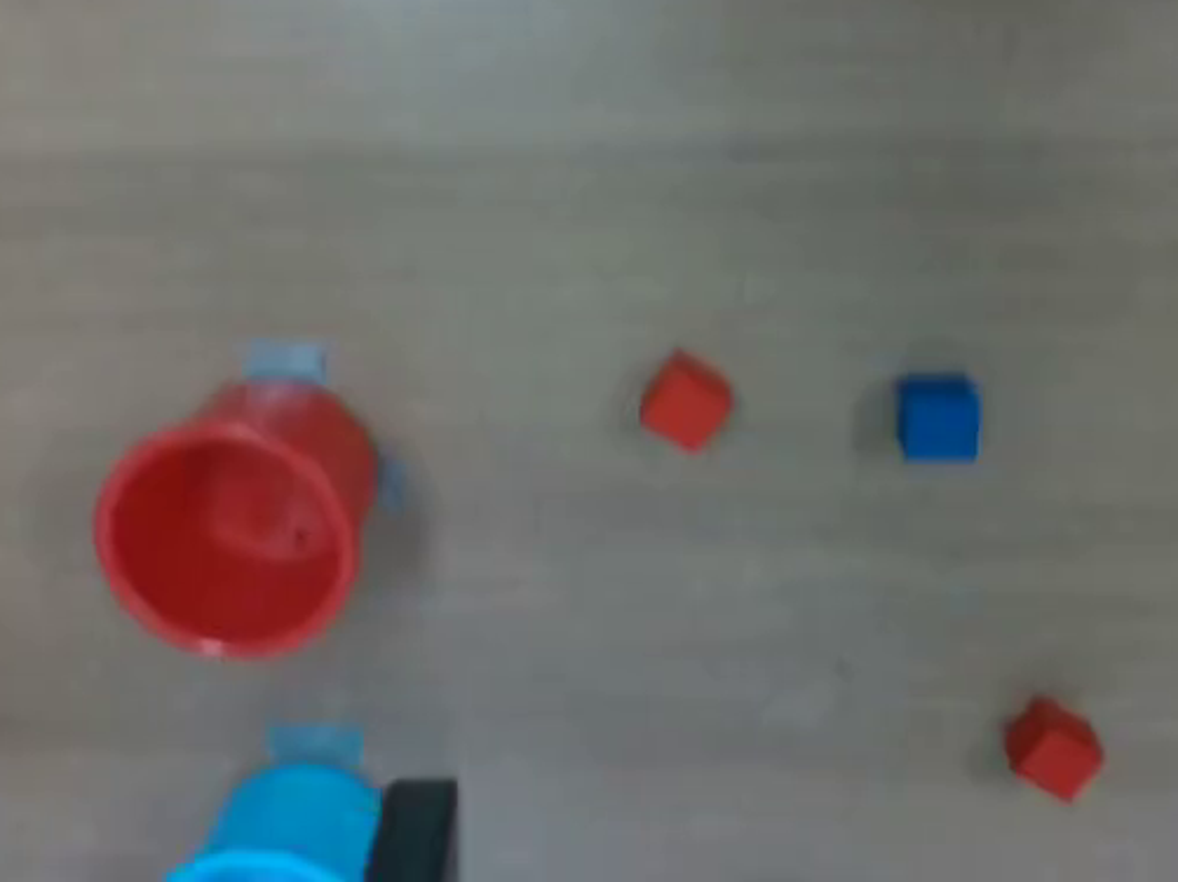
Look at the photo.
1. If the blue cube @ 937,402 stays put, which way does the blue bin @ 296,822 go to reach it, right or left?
right
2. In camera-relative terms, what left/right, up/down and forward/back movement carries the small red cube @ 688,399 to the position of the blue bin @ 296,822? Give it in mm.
left 154; down 172; forward 47
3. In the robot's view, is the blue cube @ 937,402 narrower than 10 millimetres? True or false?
false
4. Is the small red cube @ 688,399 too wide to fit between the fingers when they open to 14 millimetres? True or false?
true
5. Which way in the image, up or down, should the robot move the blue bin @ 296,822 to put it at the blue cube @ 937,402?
up
